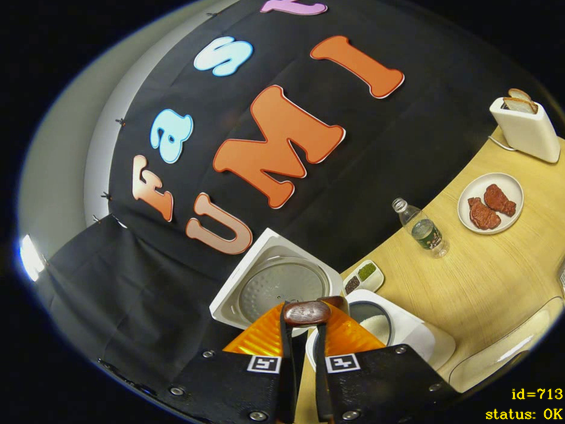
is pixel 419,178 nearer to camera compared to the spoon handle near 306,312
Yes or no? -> No
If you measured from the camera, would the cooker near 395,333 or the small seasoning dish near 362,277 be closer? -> The cooker
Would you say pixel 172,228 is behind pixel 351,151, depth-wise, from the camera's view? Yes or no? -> Yes
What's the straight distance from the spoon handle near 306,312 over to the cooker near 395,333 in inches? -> About 8.8 in
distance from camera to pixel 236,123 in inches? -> About 22.6 in
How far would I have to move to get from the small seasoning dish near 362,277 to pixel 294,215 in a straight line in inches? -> About 14.1 in
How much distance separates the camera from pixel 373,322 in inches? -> About 13.5 in
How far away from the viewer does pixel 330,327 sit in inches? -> About 3.5 in
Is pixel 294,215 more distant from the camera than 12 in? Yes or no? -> Yes
